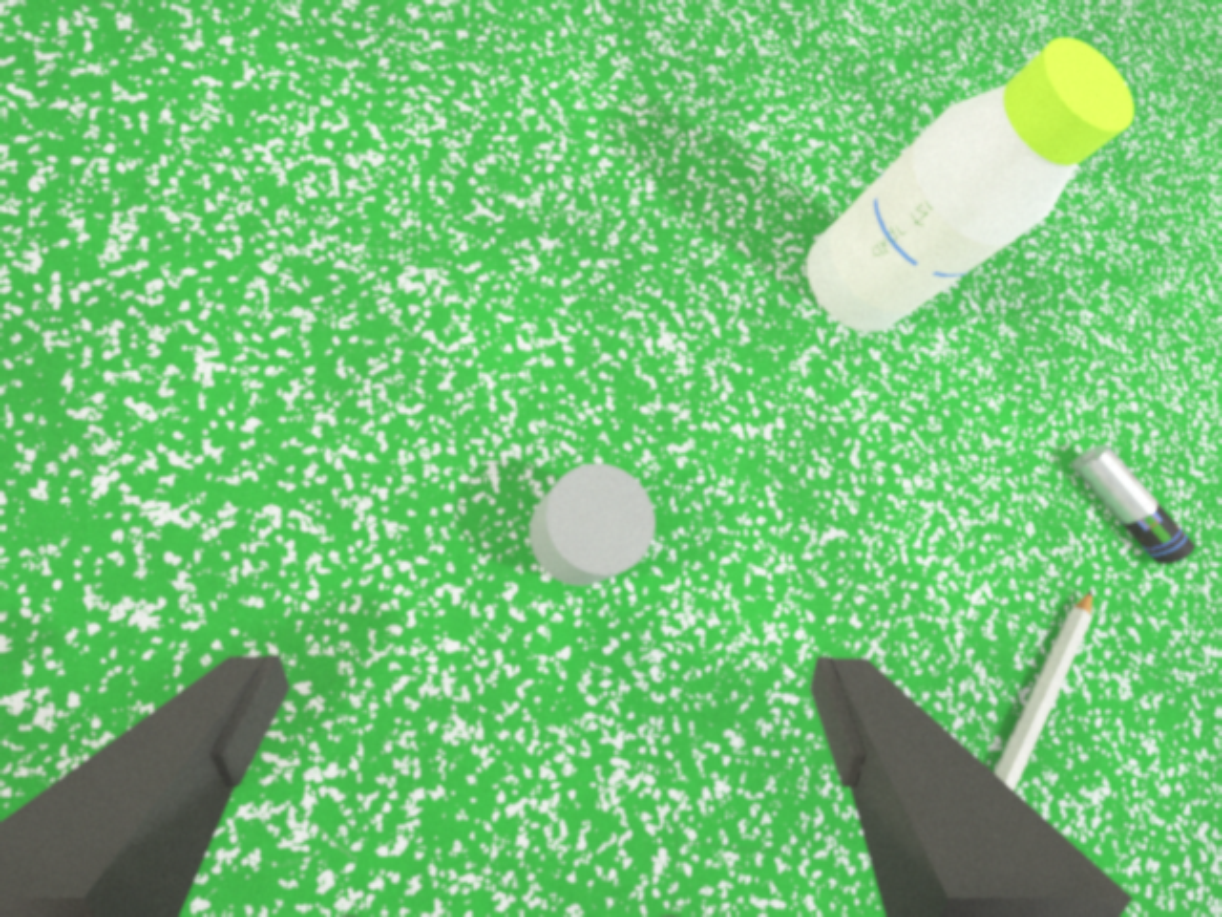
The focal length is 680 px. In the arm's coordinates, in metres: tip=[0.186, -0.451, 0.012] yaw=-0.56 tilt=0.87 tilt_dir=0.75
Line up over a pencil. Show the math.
Pencil: pixel (1043, 694)
Going straight down, the gripper lands at: (495, 674)
Offset right in the image ≈ 0.182 m
Offset up in the image ≈ -0.005 m
Image right, in the arm's axes = (cos(yaw), sin(yaw)) = (cos(-0.56), sin(-0.56)) = (0.847, -0.531)
Image up, in the arm's axes = (-sin(yaw), cos(yaw)) = (0.531, 0.847)
Move = offset right × image right + offset up × image up = 0.182 × (0.847, -0.531) + (-0.005) × (0.531, 0.847) = (0.151, -0.101) m
Target = tip + move = (0.186, -0.451) + (0.151, -0.101) = (0.337, -0.552) m
Distance to move = √(0.151² + (-0.101)²) = 0.182 m
Already lined up (within 0.02 m)? 0.182 ≥ 0.02, so no
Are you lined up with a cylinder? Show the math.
Cylinder: pixel (592, 526)
Going straight down, the gripper lands at: (495, 674)
Offset right in the image ≈ 0.020 m
Offset up in the image ≈ 0.037 m
Image right, in the arm's axes = (cos(yaw), sin(yaw)) = (cos(-0.56), sin(-0.56)) = (0.847, -0.531)
Image up, in the arm's axes = (-sin(yaw), cos(yaw)) = (0.531, 0.847)
Move = offset right × image right + offset up × image up = 0.020 × (0.847, -0.531) + 0.037 × (0.531, 0.847) = (0.037, 0.021) m
Target = tip + move = (0.186, -0.451) + (0.037, 0.021) = (0.223, -0.430) m
Distance to move = √(0.037² + 0.021²) = 0.043 m
Lined up (within 0.02 m)? 0.043 ≥ 0.02, so no
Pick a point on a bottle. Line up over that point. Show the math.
Bottle: pixel (969, 186)
Going straight down, the gripper lands at: (495, 674)
Offset right in the image ≈ 0.117 m
Offset up in the image ≈ 0.134 m
Image right, in the arm's axes = (cos(yaw), sin(yaw)) = (cos(-0.56), sin(-0.56)) = (0.847, -0.531)
Image up, in the arm's axes = (-sin(yaw), cos(yaw)) = (0.531, 0.847)
Move = offset right × image right + offset up × image up = 0.117 × (0.847, -0.531) + 0.134 × (0.531, 0.847) = (0.170, 0.051) m
Target = tip + move = (0.186, -0.451) + (0.170, 0.051) = (0.356, -0.400) m
Distance to move = √(0.170² + 0.051²) = 0.177 m
Already lined up (within 0.02 m)? 0.177 ≥ 0.02, so no
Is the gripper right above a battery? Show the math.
Battery: pixel (1133, 505)
Going straight down, the gripper lands at: (495, 674)
Offset right in the image ≈ 0.238 m
Offset up in the image ≈ 0.063 m
Image right, in the arm's axes = (cos(yaw), sin(yaw)) = (cos(-0.56), sin(-0.56)) = (0.847, -0.531)
Image up, in the arm's axes = (-sin(yaw), cos(yaw)) = (0.531, 0.847)
Move = offset right × image right + offset up × image up = 0.238 × (0.847, -0.531) + 0.063 × (0.531, 0.847) = (0.235, -0.073) m
Target = tip + move = (0.186, -0.451) + (0.235, -0.073) = (0.421, -0.524) m
Distance to move = √(0.235² + (-0.073)²) = 0.246 m
Lined up (within 0.02 m)? 0.246 ≥ 0.02, so no
